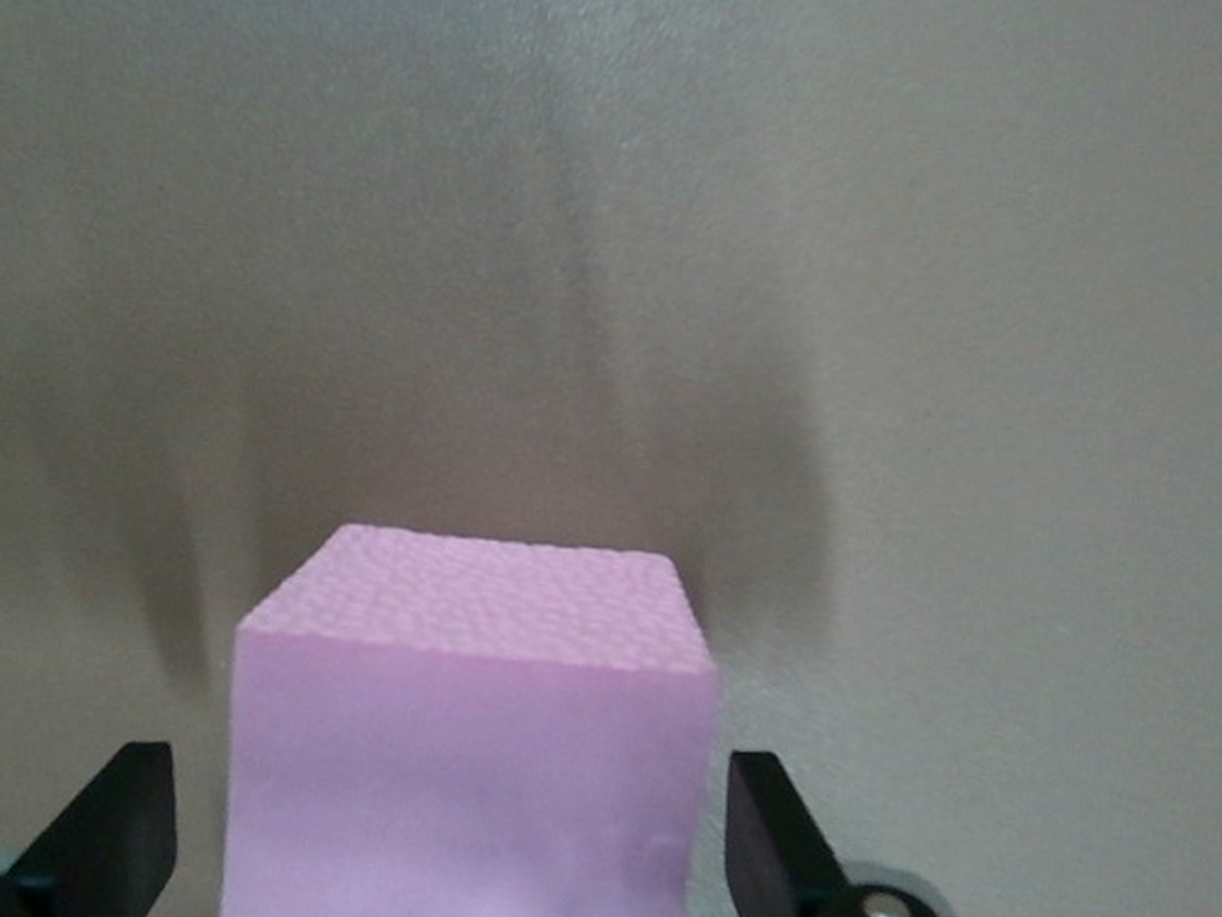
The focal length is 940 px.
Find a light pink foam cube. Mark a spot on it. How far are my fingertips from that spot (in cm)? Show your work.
Where the fingertips would meet: pixel (452, 797), depth ≈ 16.4 cm
Light pink foam cube: pixel (474, 721), depth ≈ 11.4 cm
Ahead = object depth - fingertip depth = 11.4 - 16.4 = -5.0 cm
Right of the fingertips ≈ 0.6 cm
Down from the fingertips ≈ -2.8 cm
Distance = √(ahead² + right² + down²) = √((-5.0)² + 0.6² + (-2.8)²) = 5.8 cm
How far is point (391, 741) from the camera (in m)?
0.115
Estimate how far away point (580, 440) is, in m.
0.166
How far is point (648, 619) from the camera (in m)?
0.132
